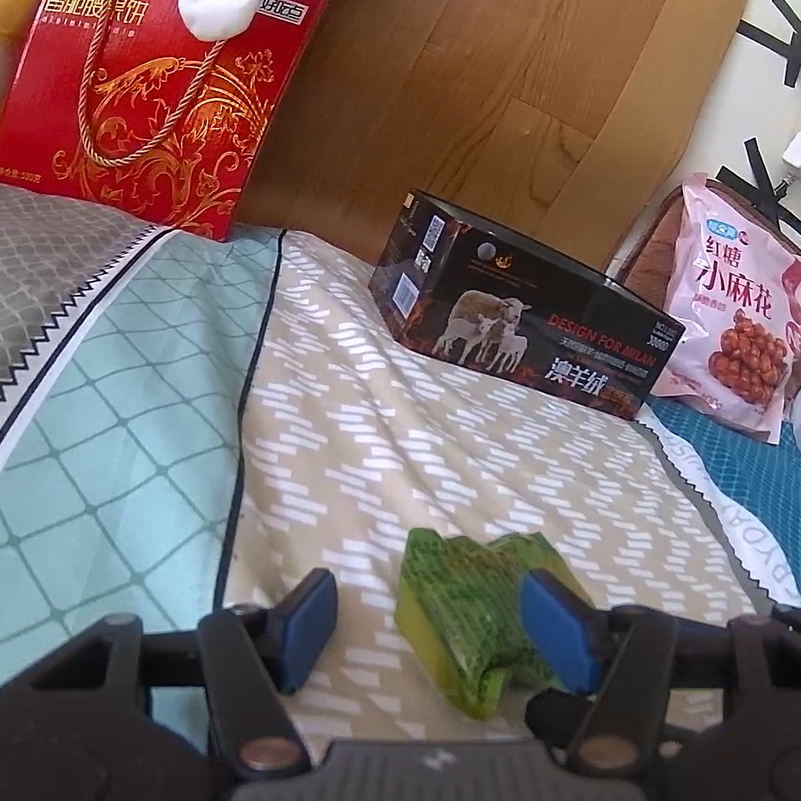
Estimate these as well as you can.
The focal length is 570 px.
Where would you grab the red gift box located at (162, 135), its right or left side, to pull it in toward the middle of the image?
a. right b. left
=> a
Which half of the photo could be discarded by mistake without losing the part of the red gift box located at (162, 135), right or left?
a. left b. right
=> b
